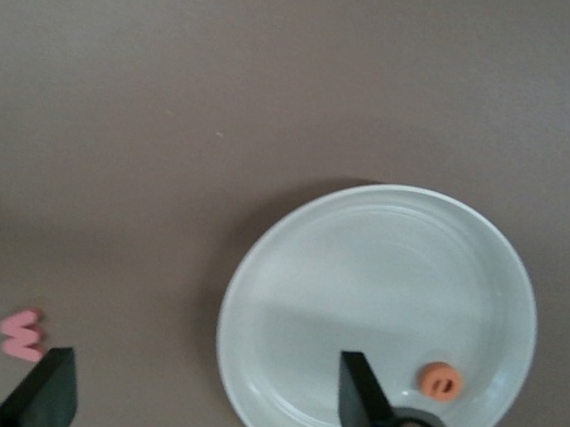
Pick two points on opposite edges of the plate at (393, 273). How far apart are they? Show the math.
Physical size ≈ 19.7 cm
Edge pixels: (218, 356), (531, 292)
Apparent size = √((531 - 218)² + (356 - 292)²) = 319 px
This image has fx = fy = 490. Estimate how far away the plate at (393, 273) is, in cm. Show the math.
Depth = focal length · physical size / apparent size = 490 · 19.7 / 319 = 30.3 cm
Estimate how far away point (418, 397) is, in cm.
33.1
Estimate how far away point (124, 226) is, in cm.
31.4
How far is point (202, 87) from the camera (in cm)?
30.0
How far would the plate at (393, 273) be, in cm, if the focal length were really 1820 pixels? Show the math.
Depth = focal length · physical size / apparent size = 1820 · 19.7 / 319 = 112.4 cm
